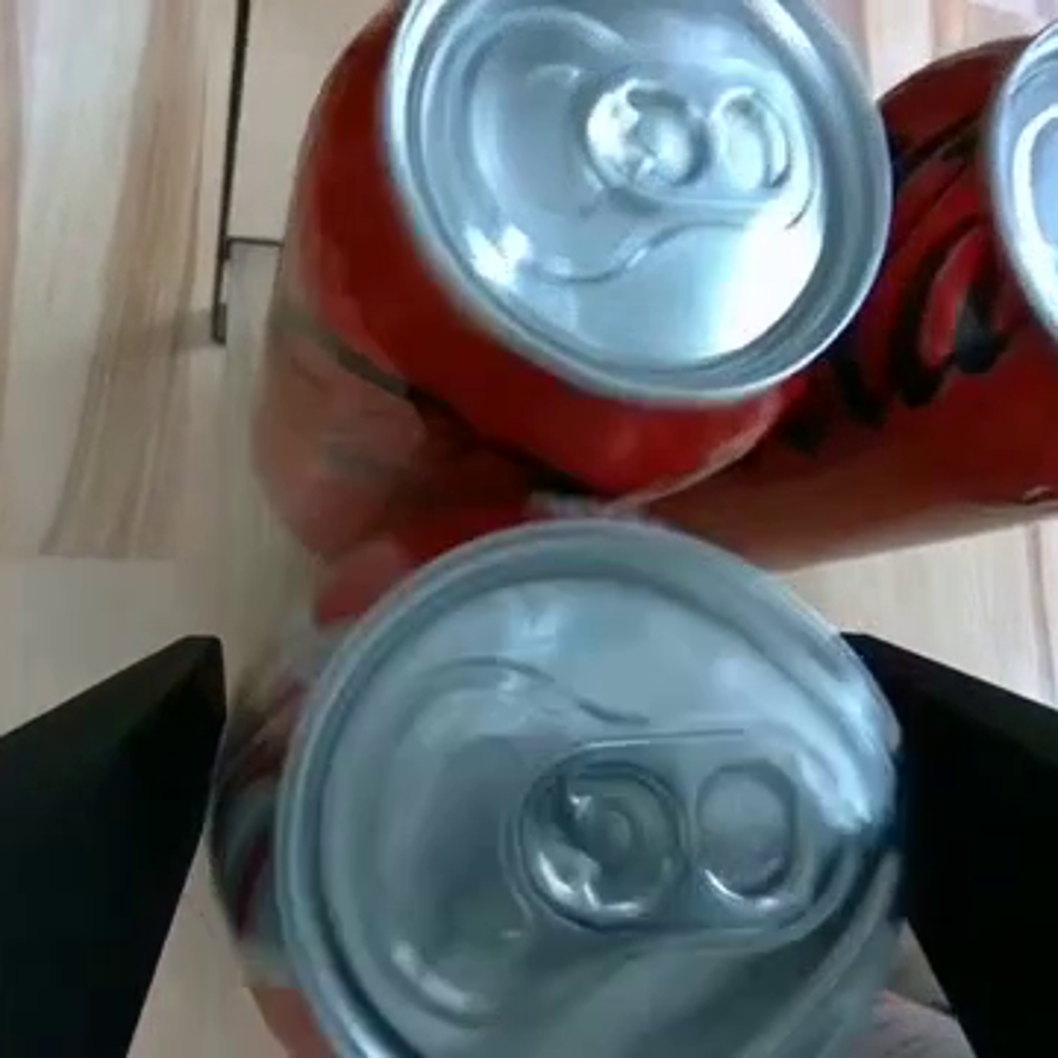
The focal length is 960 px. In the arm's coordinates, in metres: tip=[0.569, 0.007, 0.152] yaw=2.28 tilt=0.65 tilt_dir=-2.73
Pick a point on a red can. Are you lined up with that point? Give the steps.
Red can: pixel (568, 780)
Spot straight below the gripper: (543, 688)
Gap right in the picture ≈ -0.006 m (measured in the arm's xy plane; from this camera angle, the point appears right of the landing spot)
Gap up in the picture ≈ -0.010 m
Picture right, in the arm's axes = (cos(yaw), sin(yaw)) = (cos(2.28), sin(2.28)) = (-0.651, 0.759)
Picture up, in the arm's axes = (-sin(yaw), cos(yaw)) = (-0.759, -0.651)
Move = gap right × picture right + gap up × picture up = -0.006 × (-0.651, 0.759) + (-0.010) × (-0.759, -0.651) = (0.011, 0.002) m
Target = tip + move = (0.569, 0.007) + (0.011, 0.002) = (0.580, 0.009) m
Length of the move = √(0.011² + 0.002²) = 0.011 m
Lined up (within 0.02 m)? 0.011 < 0.02, so yes
